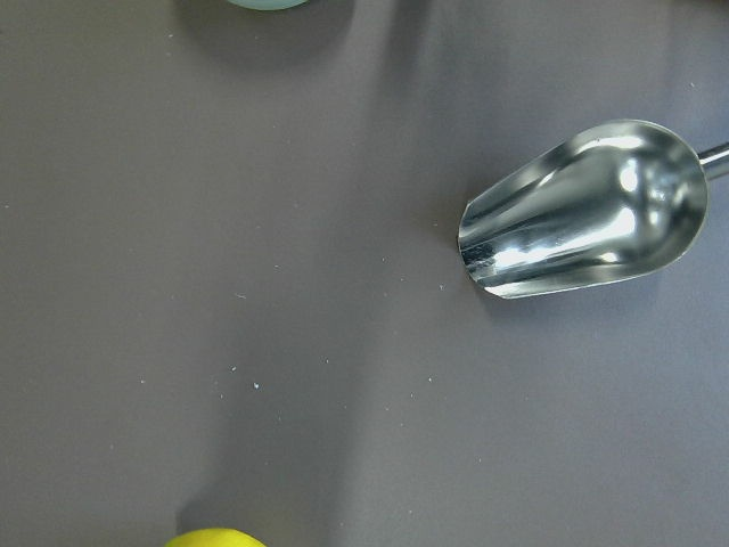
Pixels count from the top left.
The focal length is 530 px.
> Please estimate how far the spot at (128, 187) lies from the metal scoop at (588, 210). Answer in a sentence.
The vector from the spot at (128, 187) to the metal scoop at (588, 210) has a length of 31.2 cm.
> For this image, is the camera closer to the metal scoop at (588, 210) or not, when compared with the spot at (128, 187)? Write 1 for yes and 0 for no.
1
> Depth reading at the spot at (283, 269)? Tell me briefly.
The depth at the spot at (283, 269) is 36.5 cm.
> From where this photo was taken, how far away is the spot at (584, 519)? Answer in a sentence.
The spot at (584, 519) appears at a camera distance of 33.9 cm.
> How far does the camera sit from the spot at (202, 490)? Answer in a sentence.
The spot at (202, 490) has a depth from the camera of 35.5 cm.
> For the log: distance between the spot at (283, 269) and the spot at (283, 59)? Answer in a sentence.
Measured in 3D, the distance from the spot at (283, 269) to the spot at (283, 59) is 15.1 cm.
